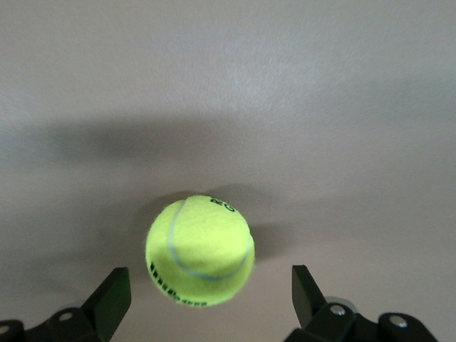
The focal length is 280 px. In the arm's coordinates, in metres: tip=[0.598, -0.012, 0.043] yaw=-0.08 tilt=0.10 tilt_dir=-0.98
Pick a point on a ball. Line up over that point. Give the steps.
Ball: at (201, 251)
Where the gripper would land: (211, 272)
Error right in the picture ≈ -0.006 m
Error up in the picture ≈ 0.021 m
Picture right, in the arm's axes = (cos(yaw), sin(yaw)) = (cos(-0.08), sin(-0.08)) = (0.997, -0.080)
Picture up, in the arm's axes = (-sin(yaw), cos(yaw)) = (0.080, 0.997)
Move = error right × picture right + error up × picture up = -0.006 × (0.997, -0.080) + 0.021 × (0.080, 0.997) = (-0.004, 0.021) m
Goal = tip + move = (0.598, -0.012) + (-0.004, 0.021) = (0.594, 0.009) m
Distance to move = √((-0.004)² + 0.021²) = 0.021 m
Lined up to begin with (within 0.02 m)? 0.021 ≥ 0.02, so no
